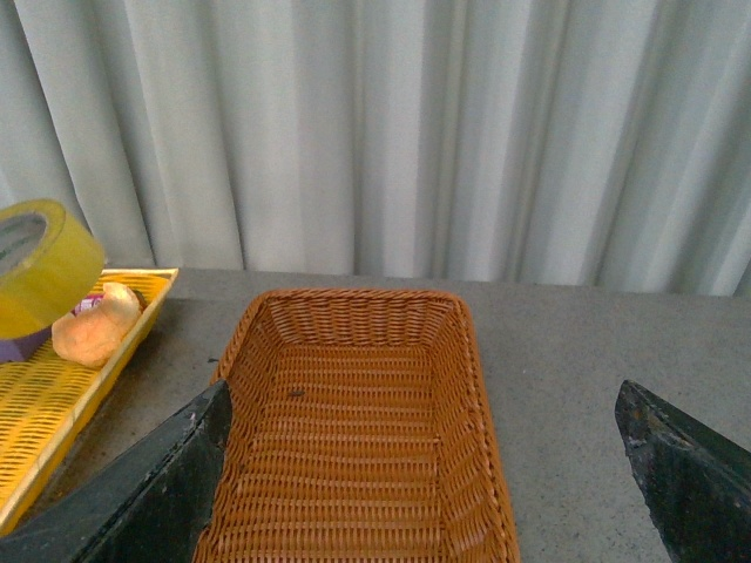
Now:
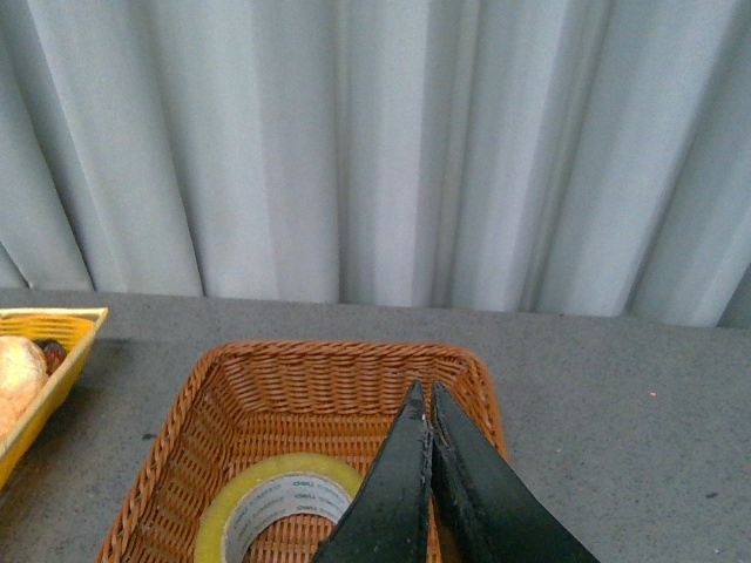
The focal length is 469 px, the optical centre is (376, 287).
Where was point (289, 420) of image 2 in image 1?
[318, 348]
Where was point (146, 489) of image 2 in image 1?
[224, 372]
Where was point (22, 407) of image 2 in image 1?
[125, 331]
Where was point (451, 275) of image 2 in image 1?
[446, 252]
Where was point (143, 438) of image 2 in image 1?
[208, 361]
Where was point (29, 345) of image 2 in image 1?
[127, 289]
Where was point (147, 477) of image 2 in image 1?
[224, 366]
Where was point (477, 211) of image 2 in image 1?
[465, 198]
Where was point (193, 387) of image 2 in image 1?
[249, 317]
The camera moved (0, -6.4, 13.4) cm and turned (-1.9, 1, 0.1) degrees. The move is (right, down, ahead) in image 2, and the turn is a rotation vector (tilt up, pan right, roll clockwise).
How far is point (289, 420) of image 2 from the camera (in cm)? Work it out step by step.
Same point in image 1: (318, 348)
Lens distortion: small
With the camera's turn undone = (318, 348) rotated by (1.9, -1, -0.1) degrees = (310, 332)
Shift in y = 332 - 420 = -88 px
Pixels from centre = 332 - 287 = 45 px
Depth = (focal length * move down - pixels from centre * move ahead) / shift = (469 * (-6.4) - 45 * 13.4) / (-88) = (-3001.6 - 603) / (-88) = -3604.6 / (-88) = 41.0 cm
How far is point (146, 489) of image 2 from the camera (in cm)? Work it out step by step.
Same point in image 1: (224, 372)
Lens distortion: small
With the camera's turn undone = (224, 372) rotated by (1.9, -1, -0.1) degrees = (216, 357)
Shift in y = 357 - 489 = -132 px
Pixels from centre = 357 - 287 = 70 px
Depth = (focal length * move down - pixels from centre * move ahead) / shift = (469 * (-6.4) - 70 * 13.4) / (-132) = (-3001.6 - 938) / (-132) = -3939.6 / (-132) = 29.8 cm
